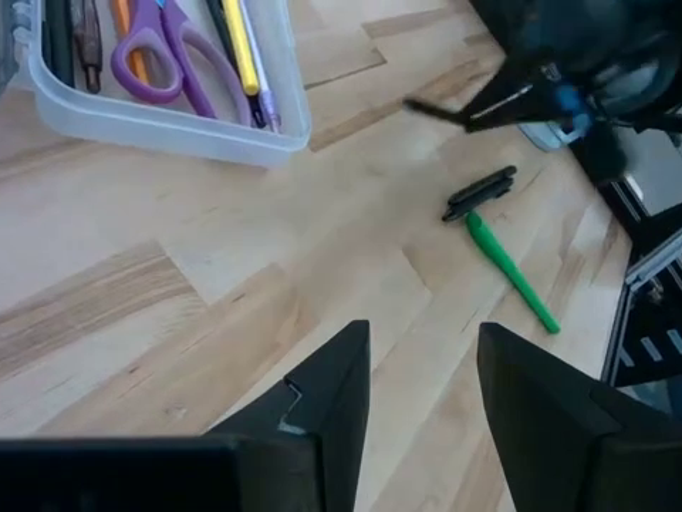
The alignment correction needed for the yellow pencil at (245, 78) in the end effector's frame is 3.7 inches to the left and 2.5 inches up.
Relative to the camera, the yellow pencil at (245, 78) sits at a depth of 10.9 inches.
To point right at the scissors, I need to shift 5.3 inches to the left and 3.5 inches up.
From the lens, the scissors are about 10.0 inches away.
